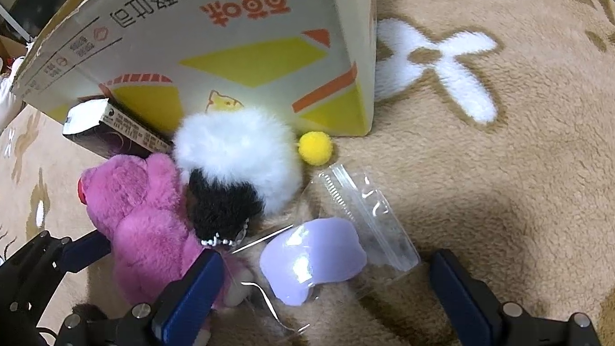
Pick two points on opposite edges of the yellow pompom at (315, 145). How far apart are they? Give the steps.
Physical size ≈ 1.5 cm
Opposite edges: (315, 131), (315, 165)
Size in pixels = 165 − 131 = 34 px
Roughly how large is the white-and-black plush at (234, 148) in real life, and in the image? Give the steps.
Physical size ≈ 4.7 cm
Opposite edges: (225, 111), (252, 218)
Size in pixels = √((252 − 225)² + (218 − 111)²) = 110 px
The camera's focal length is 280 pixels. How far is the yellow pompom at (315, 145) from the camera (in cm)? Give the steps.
Distance = focal length × physical size ÷ size in pixels = 280 × 1.5 ÷ 34 = 12.4 cm
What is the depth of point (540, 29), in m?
0.126
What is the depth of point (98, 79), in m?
0.090
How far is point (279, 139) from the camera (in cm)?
10.9
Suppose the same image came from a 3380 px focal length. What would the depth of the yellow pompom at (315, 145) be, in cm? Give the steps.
Distance = focal length × physical size ÷ size in pixels = 3380 × 1.5 ÷ 34 = 149.1 cm
